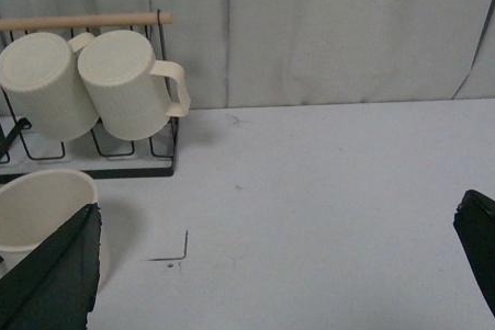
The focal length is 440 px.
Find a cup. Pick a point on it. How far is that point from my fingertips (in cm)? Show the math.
Where the fingertips would meet: pixel (260, 206), depth ≈ 10.0 cm
Cup: pixel (121, 70), depth ≈ 41.3 cm
Ahead = object depth − fingertip depth = 41.3 − 10.0 = 31.3 cm
Right of the fingertips ≈ -10.7 cm
Down from the fingertips ≈ -5.8 cm
Distance = √(ahead² + right² + down²) = √(31.3² + (-10.7)² + (-5.8)²) = 33.6 cm
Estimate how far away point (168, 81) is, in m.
0.483
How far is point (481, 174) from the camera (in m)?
0.502
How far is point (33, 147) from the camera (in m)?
0.546
